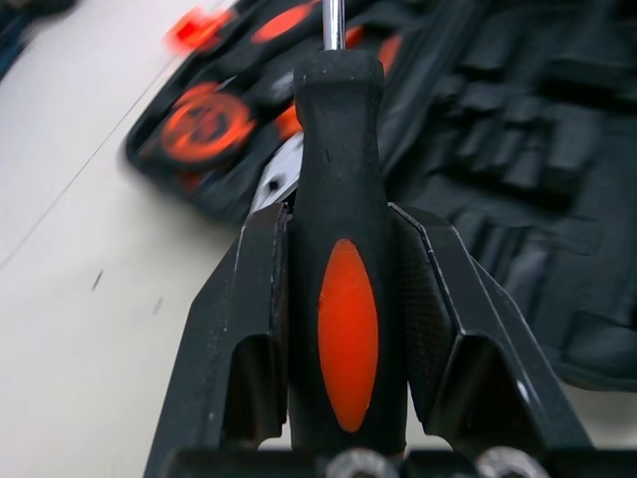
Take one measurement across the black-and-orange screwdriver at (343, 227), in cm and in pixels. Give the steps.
True span ≈ 2.1 cm
Edge pixels: (290, 227), (392, 227)
Span in the image = 392 - 290 = 102 px
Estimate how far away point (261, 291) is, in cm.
6.0
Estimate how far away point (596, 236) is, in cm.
18.8
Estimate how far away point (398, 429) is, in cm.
7.0
